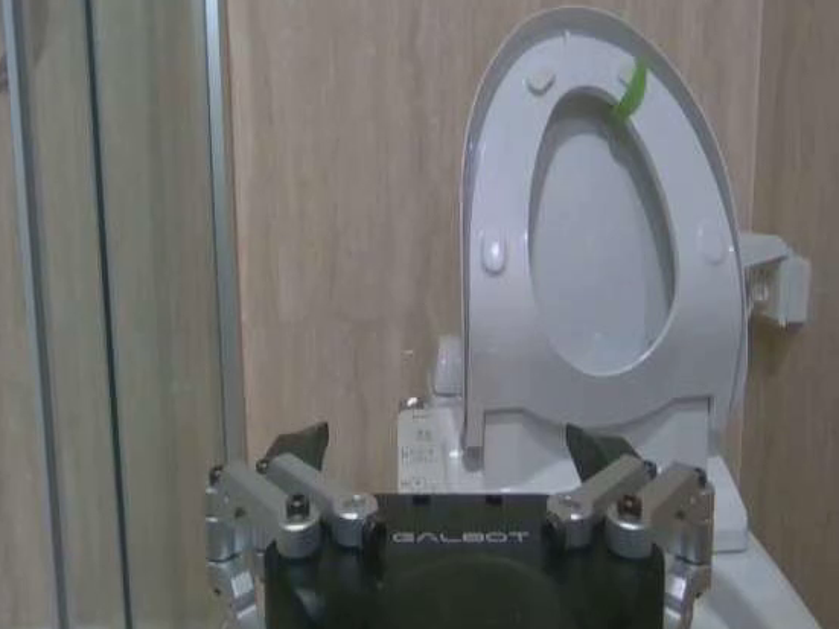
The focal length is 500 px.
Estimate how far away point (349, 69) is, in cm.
96.1
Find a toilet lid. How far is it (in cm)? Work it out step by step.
Position in the image: (605, 306)
Edges: (463, 229), (734, 221)
Size in the image = √((734 − 463)² + (229 − 221)²) = 271 px
True size ≈ 37.4 cm
Depth = focal length × true size ÷ size in the image = 500 × 37.4 ÷ 271 = 69.0 cm
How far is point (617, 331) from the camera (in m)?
0.729
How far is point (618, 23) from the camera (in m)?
0.741
